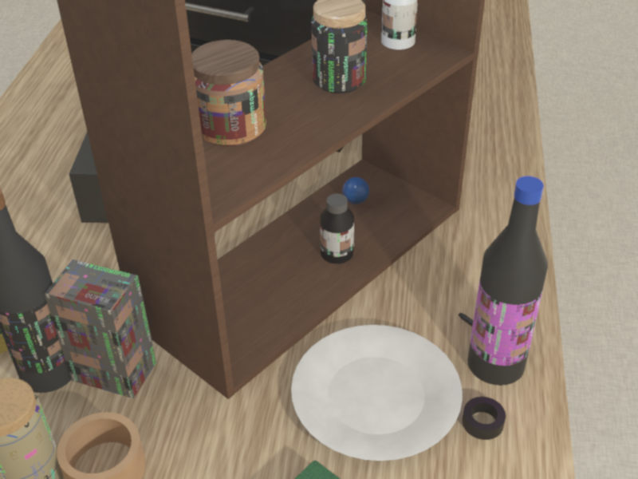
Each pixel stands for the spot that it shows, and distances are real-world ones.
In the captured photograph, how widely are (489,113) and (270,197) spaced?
0.463 meters

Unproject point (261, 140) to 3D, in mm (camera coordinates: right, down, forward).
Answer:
(-69, -119, 1036)

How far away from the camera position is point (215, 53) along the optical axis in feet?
3.269

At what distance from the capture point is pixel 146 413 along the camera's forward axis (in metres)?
1.089

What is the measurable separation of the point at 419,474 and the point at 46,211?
752mm

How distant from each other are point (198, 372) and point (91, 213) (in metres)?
0.376

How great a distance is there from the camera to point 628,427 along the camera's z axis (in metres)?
1.926

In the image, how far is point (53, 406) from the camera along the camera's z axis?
1100 millimetres

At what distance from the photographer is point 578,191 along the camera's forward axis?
256.3 cm

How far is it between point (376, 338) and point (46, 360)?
0.429 m

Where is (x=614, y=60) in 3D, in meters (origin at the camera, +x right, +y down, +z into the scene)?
(1.079, -0.654, 3.131)

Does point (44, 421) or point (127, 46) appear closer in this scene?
point (127, 46)

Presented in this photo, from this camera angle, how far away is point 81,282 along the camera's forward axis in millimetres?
1035

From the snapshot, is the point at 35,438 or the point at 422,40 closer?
the point at 35,438

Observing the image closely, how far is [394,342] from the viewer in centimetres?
115.8

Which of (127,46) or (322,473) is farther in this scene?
(322,473)

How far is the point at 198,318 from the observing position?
104.0cm

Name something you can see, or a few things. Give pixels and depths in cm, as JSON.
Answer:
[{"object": "plate", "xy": [376, 392], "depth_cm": 110.5}]
